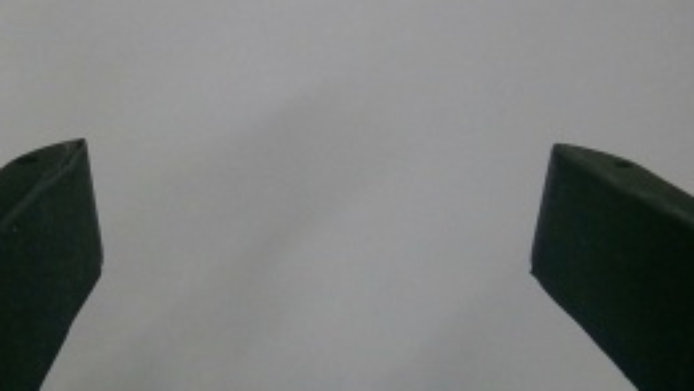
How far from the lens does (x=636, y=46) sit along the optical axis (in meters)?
0.259

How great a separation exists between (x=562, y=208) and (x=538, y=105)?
135 millimetres

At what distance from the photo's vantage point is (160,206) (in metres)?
0.170

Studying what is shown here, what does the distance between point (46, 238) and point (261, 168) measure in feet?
0.346

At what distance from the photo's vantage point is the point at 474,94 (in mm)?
223

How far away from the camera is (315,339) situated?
172 mm

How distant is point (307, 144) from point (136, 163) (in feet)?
0.183

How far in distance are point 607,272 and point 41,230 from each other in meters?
0.088

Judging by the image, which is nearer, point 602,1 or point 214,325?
point 214,325

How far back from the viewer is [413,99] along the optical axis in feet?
0.701

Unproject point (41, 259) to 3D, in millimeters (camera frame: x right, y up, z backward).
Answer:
(-45, -9, -81)

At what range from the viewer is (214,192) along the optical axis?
0.581ft

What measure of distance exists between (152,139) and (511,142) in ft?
0.424

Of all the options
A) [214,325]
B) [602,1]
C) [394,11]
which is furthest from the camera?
[602,1]

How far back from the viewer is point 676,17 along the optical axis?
0.274 m

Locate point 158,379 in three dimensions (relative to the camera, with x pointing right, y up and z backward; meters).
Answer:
(-0.052, -0.050, -0.154)

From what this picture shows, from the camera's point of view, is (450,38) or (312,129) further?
(450,38)

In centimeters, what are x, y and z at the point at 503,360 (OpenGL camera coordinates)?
(4.9, -5.2, -19.0)

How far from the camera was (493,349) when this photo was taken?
7.46 inches

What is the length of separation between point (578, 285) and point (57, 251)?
0.283 feet

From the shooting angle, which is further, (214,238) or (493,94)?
(493,94)

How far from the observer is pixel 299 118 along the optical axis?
196mm

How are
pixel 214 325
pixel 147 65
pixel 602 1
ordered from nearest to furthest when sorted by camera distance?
pixel 214 325 → pixel 147 65 → pixel 602 1
